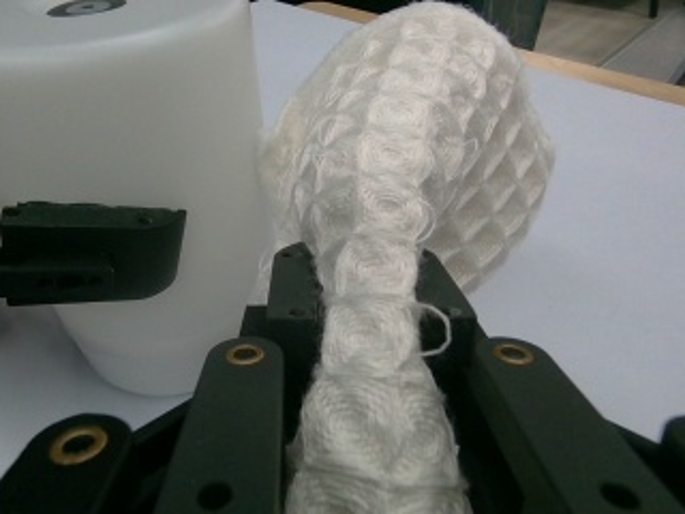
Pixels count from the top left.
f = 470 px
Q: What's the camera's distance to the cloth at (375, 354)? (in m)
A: roughly 0.067 m
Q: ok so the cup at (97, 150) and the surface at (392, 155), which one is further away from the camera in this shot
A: the cup at (97, 150)
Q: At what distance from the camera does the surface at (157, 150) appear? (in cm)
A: roughly 11.9 cm
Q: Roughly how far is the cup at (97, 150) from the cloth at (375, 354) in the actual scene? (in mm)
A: roughly 89 mm
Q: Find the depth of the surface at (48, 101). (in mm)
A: roughly 102 mm
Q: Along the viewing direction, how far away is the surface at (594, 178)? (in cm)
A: roughly 27.1 cm
